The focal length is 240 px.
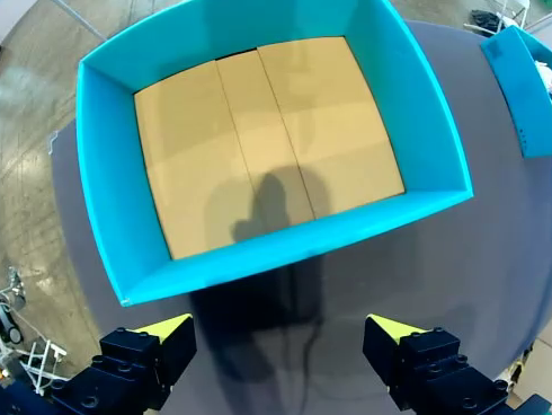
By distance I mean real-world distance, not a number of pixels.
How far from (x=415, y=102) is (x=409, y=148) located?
0.226 feet

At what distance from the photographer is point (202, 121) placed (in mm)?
314

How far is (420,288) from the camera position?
326 mm

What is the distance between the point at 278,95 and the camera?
0.314m

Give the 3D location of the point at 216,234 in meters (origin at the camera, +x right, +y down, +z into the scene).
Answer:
(-0.081, 0.035, 0.317)

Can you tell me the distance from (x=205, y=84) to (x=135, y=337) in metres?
0.340

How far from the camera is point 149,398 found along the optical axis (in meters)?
0.052

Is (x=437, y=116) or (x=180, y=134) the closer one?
(x=437, y=116)

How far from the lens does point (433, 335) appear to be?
0.066 meters

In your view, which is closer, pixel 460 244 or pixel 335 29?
pixel 335 29

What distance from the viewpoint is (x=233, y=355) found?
326mm

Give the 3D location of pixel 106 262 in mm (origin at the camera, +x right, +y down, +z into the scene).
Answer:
(-162, 48, 181)

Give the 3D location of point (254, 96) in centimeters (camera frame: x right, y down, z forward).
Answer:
(-3.2, -15.9, 31.3)

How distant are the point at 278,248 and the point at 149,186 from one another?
8.83 inches

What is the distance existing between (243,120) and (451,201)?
10.74 inches

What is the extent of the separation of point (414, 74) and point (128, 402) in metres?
0.326

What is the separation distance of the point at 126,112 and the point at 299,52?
0.272 metres

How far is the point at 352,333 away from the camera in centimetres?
32.7

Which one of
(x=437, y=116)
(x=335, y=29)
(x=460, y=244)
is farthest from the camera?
(x=460, y=244)

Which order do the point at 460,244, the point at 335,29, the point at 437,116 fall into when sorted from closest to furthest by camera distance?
1. the point at 437,116
2. the point at 335,29
3. the point at 460,244

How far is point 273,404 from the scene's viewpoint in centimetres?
33.0

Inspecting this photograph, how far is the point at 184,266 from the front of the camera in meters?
0.252

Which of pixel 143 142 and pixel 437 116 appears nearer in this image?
pixel 437 116
